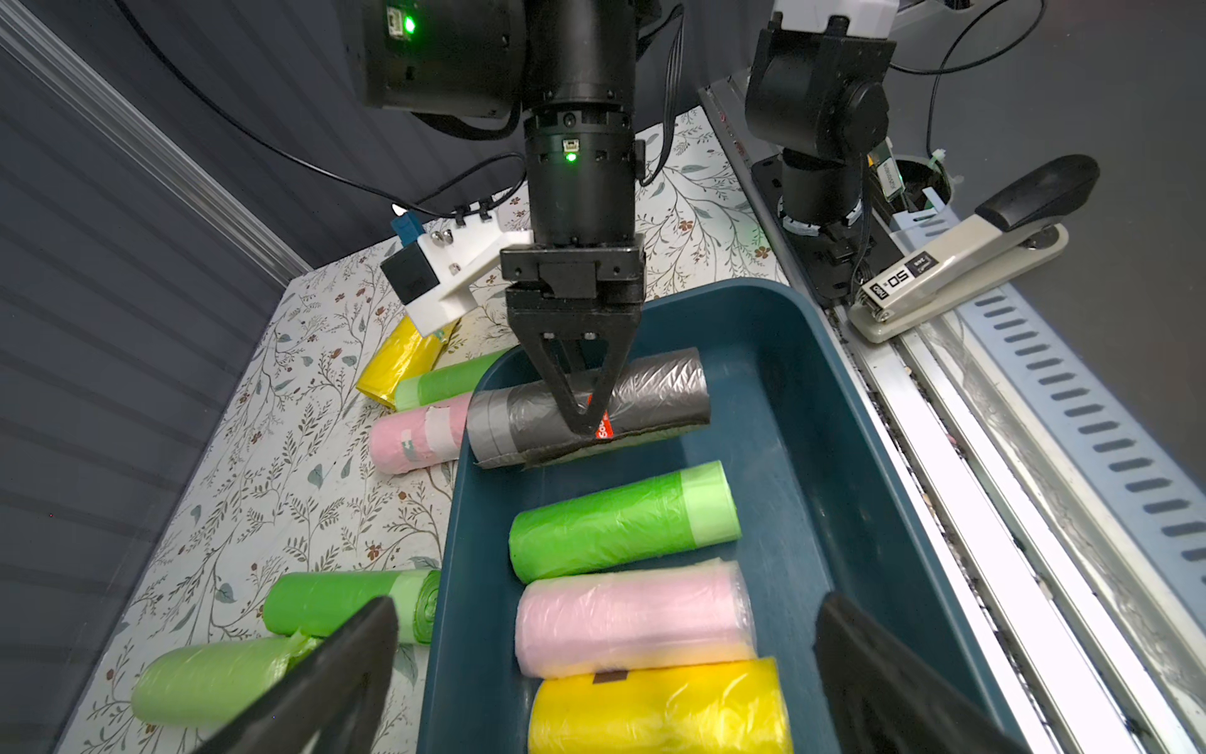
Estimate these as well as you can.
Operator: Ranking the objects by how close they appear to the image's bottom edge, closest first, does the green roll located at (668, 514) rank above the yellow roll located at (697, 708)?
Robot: no
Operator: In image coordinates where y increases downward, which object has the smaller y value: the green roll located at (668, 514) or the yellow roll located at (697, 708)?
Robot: the green roll
